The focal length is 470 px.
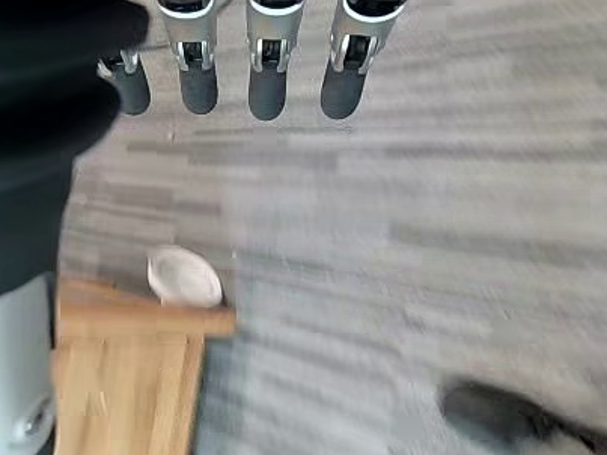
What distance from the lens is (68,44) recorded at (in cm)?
5.4

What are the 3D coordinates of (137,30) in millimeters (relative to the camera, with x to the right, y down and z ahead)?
(-25, -30, 68)

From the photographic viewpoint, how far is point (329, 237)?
698 mm

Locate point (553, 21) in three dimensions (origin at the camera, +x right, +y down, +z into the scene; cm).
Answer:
(28.2, -23.6, 59.3)

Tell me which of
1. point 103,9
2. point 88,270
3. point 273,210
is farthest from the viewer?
point 88,270

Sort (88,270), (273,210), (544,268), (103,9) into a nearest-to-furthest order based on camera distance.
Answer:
(103,9) → (544,268) → (273,210) → (88,270)

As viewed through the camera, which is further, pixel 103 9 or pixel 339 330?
pixel 339 330

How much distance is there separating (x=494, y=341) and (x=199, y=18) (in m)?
0.549

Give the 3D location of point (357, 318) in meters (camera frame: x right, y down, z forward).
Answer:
(0.071, 0.123, 0.665)

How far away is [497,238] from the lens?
1.963 feet

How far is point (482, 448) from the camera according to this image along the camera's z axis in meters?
0.585

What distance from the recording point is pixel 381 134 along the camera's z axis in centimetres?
67.4

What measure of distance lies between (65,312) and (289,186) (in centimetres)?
37.2

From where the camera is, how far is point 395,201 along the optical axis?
2.155 feet

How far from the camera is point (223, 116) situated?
2.702ft

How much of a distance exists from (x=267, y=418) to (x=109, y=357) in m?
0.277

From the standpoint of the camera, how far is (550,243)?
57.5 cm

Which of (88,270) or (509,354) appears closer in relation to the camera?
(509,354)

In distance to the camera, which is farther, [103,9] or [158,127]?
[158,127]

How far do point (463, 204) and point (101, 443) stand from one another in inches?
20.64

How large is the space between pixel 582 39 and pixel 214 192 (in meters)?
0.536

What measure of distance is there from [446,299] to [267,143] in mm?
355

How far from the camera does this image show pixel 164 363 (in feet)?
2.098
